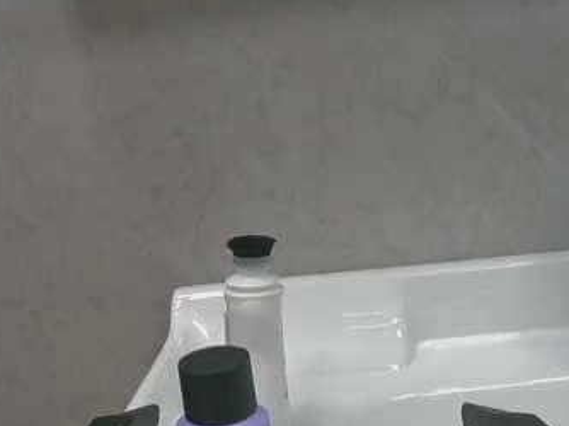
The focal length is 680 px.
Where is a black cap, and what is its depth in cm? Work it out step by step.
Location: (215, 374)
Opposite edges: (183, 391), (252, 381)
Size in pixels = √((252 − 183)² + (391 − 381)²) = 70 px
Physical size ≈ 3.1 cm
Distance from the camera = focal length × physical size / size in pixels = 680 × 3.1 / 70 = 30.1 cm
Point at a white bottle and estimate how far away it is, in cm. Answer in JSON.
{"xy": [252, 288], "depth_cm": 43.6}
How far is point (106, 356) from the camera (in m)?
0.69
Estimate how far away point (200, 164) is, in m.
0.63
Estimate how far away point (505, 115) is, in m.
0.61
